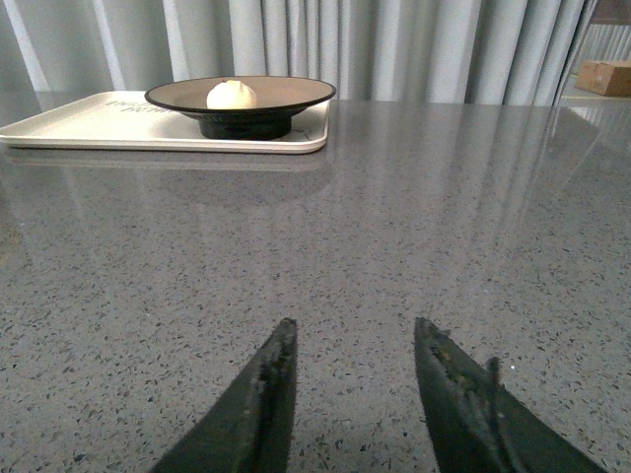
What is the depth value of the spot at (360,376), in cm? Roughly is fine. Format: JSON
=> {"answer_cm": 17}
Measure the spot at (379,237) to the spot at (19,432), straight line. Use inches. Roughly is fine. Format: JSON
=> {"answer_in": 8}
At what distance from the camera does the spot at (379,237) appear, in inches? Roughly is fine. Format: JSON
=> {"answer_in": 11}
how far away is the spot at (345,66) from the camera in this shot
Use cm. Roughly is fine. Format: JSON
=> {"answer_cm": 65}
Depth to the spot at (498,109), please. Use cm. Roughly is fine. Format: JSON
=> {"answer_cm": 65}
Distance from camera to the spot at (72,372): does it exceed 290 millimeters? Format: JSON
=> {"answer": false}
